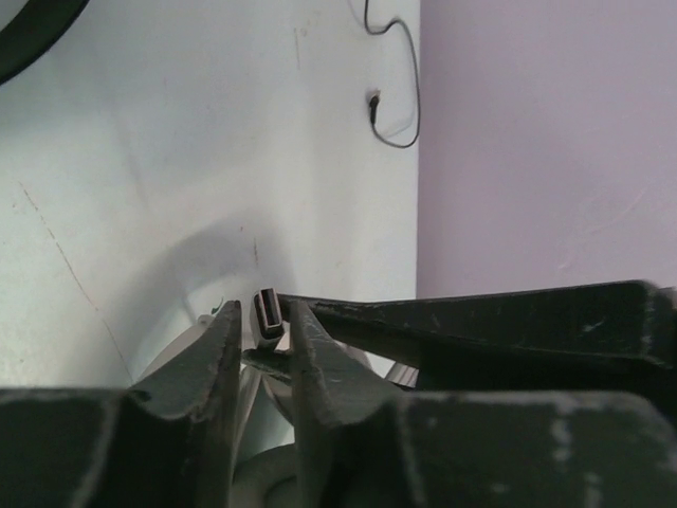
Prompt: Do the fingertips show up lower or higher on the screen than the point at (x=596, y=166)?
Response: Lower.

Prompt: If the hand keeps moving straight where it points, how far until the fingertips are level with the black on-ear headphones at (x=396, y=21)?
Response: 36.0 centimetres.

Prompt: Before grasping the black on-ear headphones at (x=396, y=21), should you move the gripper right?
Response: Yep.

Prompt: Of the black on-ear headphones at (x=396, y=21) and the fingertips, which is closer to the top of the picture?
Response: The black on-ear headphones at (x=396, y=21).

